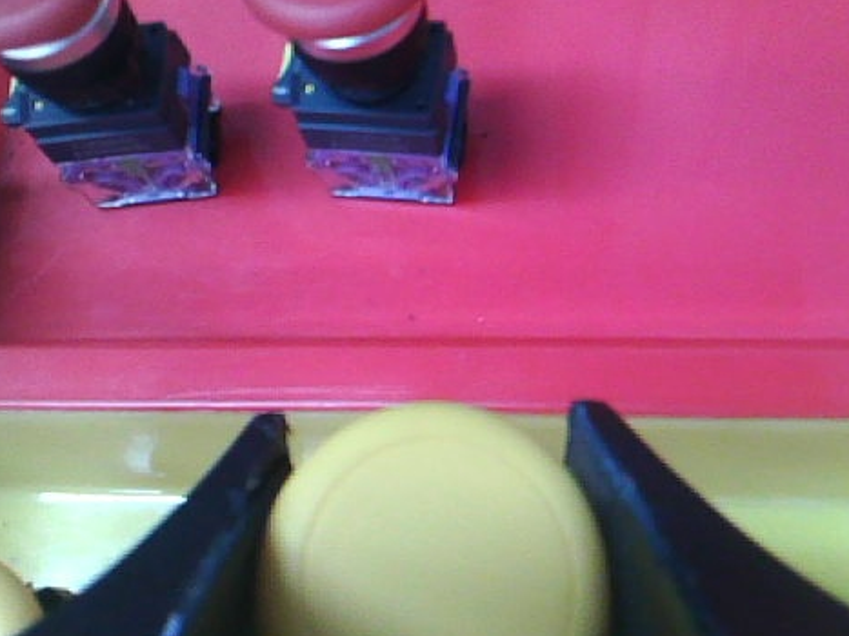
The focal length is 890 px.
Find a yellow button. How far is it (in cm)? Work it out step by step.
Pixel: (435, 562)
Opposite edges: (266, 546), (600, 546)
Size in the image = 600 - 266 = 334 px
Real size ≈ 3.3 cm
Distance from the camera = focal length · real size / size in the image = 890 · 3.3 / 334 = 8.8 cm
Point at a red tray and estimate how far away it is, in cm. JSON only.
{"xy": [733, 31], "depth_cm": 24.7}
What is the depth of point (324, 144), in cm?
21.1
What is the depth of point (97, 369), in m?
0.188
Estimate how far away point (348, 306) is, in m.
0.221
